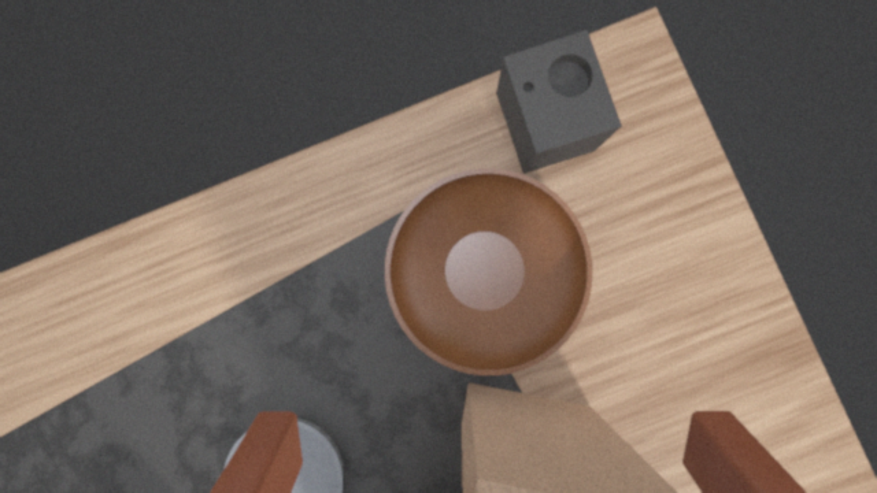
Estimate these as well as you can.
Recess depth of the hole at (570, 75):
1.0 cm
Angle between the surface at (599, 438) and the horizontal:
90°
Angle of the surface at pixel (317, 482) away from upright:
90°
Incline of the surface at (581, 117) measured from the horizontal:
0°
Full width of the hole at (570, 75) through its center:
2.9 cm
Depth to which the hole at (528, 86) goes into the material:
0.5 cm
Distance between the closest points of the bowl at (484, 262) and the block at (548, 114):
1.1 cm
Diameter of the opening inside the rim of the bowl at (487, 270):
13.3 cm
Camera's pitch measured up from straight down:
5°
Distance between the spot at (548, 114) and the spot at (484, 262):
11.4 cm
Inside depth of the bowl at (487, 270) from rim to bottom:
3.4 cm
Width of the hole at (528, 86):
0.7 cm
